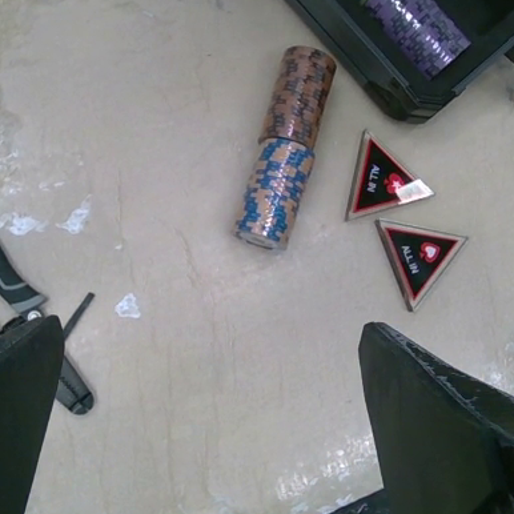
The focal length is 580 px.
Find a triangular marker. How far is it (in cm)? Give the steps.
Location: (421, 249)
Edges: (406, 305), (422, 230)
Span in the image = √((422 - 406)² + (305 - 230)²) = 77 px
True span ≈ 5.6 cm
Distance = focal length × true span / span in the image = 580 × 5.6 / 77 = 42.2 cm
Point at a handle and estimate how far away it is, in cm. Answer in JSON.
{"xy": [21, 296], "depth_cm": 37.6}
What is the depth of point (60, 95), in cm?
40.8
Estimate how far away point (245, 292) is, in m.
0.404
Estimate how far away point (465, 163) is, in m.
0.437
